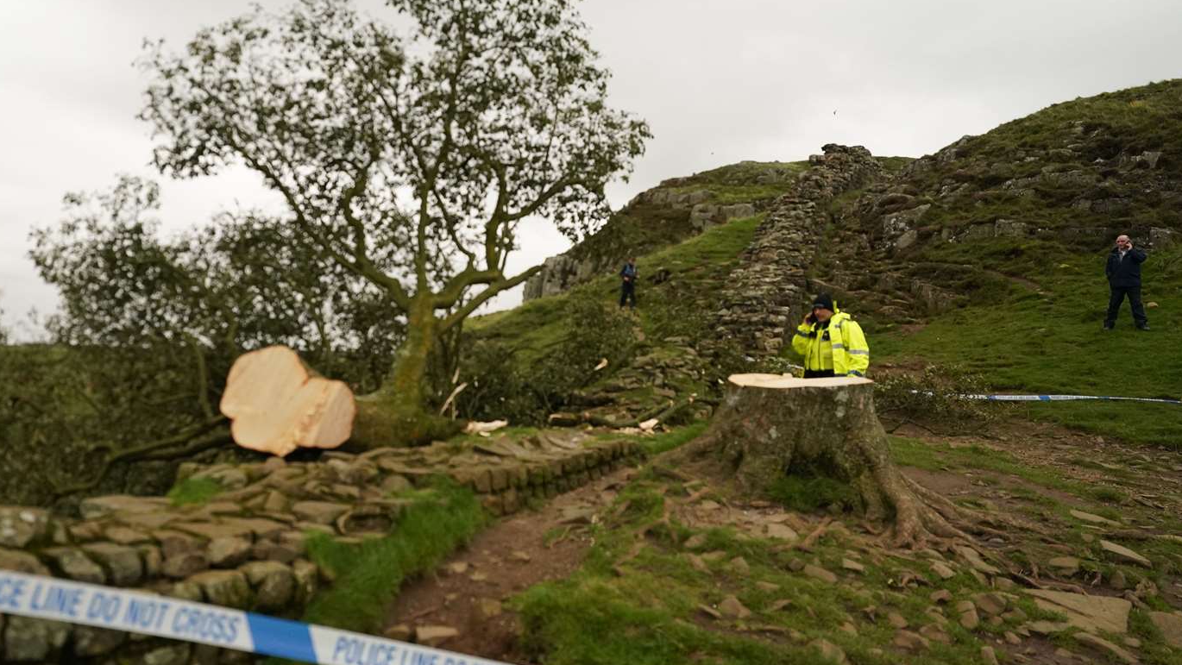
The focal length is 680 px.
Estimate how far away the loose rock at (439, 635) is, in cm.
523.4
